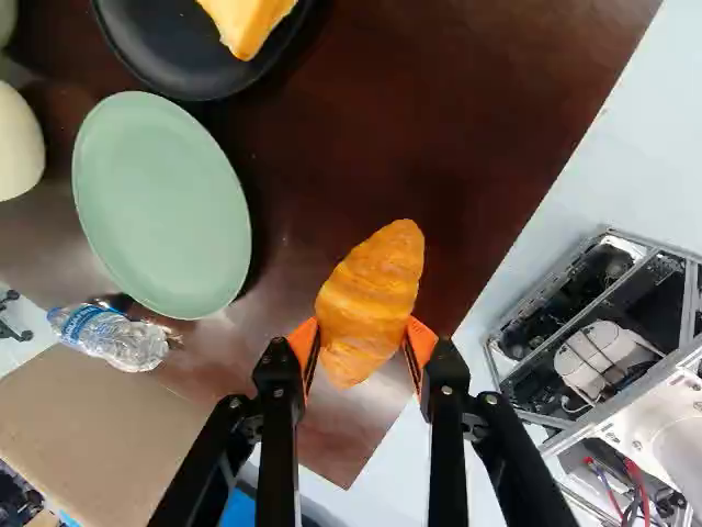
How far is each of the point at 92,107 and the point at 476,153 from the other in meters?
0.431

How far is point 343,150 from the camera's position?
24.1 centimetres

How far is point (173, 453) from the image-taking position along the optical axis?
59.3 cm

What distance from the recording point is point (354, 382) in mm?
194

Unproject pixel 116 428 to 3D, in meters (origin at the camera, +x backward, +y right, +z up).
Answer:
(-0.581, -0.559, -0.354)

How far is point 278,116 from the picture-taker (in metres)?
0.246

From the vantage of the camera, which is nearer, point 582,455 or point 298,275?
point 298,275

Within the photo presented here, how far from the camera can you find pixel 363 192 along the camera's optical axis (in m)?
0.249

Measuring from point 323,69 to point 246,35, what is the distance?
0.061 metres

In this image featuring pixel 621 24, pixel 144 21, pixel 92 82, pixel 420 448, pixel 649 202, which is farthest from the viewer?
pixel 420 448

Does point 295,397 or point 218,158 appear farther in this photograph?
point 218,158

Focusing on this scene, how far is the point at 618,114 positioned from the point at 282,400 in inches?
43.64

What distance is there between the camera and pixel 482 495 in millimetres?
1356

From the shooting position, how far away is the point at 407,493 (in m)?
1.478

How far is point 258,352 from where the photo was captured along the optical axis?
351 mm

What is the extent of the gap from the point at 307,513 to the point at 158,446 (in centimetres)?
175.8

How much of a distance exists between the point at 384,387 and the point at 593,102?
325 mm

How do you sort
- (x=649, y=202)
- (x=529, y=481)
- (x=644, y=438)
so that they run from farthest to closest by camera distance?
(x=649, y=202), (x=644, y=438), (x=529, y=481)

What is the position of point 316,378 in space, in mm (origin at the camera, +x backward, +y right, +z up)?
(-338, -58, -135)

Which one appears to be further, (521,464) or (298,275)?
(298,275)

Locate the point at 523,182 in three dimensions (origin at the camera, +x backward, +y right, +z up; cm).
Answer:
(-21.4, 13.3, 7.4)

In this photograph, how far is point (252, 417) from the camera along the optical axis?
117mm

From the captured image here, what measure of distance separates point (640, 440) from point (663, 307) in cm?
29.4
